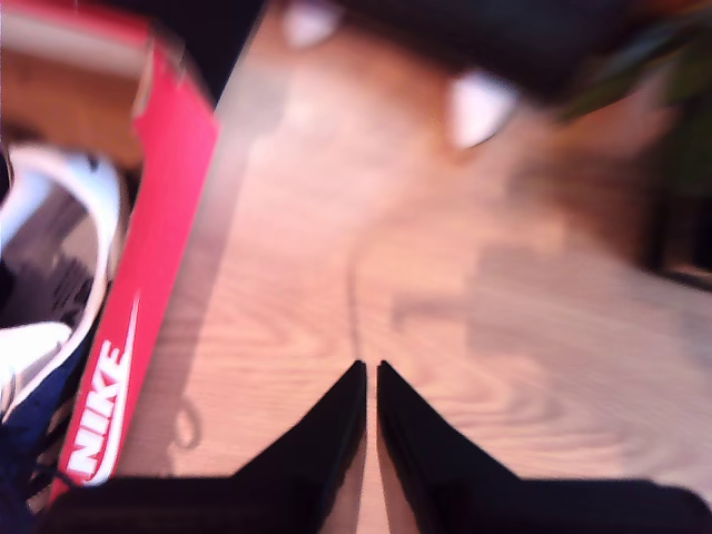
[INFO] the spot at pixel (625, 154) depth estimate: 33.9 cm
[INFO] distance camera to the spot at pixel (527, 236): 33.2 cm
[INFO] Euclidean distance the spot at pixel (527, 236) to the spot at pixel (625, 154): 8.7 cm
